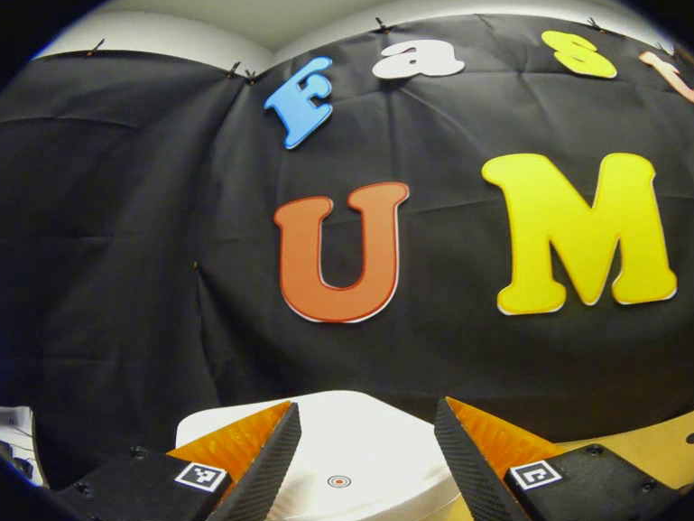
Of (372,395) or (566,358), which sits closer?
(566,358)

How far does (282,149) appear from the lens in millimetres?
687

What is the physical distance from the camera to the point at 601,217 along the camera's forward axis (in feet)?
1.055

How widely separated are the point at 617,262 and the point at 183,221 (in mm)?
949

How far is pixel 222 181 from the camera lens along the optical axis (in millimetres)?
721

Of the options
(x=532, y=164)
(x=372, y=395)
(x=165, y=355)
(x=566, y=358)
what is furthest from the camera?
(x=165, y=355)

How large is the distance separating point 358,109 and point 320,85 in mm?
197

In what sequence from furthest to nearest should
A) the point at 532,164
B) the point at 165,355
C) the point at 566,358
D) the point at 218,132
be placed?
1. the point at 218,132
2. the point at 165,355
3. the point at 532,164
4. the point at 566,358

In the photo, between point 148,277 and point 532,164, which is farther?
point 148,277

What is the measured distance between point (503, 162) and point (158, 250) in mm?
794

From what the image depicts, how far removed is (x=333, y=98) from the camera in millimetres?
635

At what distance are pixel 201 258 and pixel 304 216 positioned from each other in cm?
31.6

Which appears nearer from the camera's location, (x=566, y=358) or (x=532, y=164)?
(x=566, y=358)

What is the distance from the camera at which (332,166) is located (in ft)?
1.958

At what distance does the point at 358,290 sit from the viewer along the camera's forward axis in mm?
519

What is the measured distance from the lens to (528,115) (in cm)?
40.2

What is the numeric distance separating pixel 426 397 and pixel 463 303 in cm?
19.8

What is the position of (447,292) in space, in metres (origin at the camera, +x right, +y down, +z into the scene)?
(0.161, 0.056, 0.442)

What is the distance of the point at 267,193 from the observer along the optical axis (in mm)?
681

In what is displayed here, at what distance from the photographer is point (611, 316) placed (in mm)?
296

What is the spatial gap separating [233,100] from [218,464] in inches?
43.33

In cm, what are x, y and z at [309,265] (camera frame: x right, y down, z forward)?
(-7.7, 1.2, 58.2)

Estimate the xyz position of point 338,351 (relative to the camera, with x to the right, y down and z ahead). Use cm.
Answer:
(-1.8, 19.6, 52.4)
